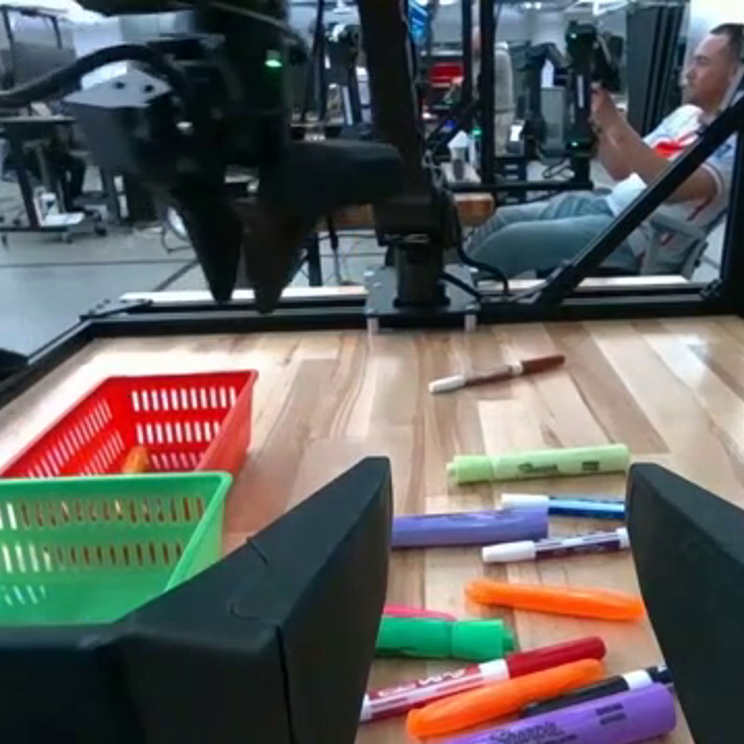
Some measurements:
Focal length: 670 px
TCP correction for the green basket at (23, 552) (millimeters; use signs: + is right and down) = [-246, +153]
TCP correction for the marker at (390, 701) (millimeters; use signs: + is right and down) = [-41, +167]
TCP to the marker at (390, 701) along tool axis (millimeters) = 121
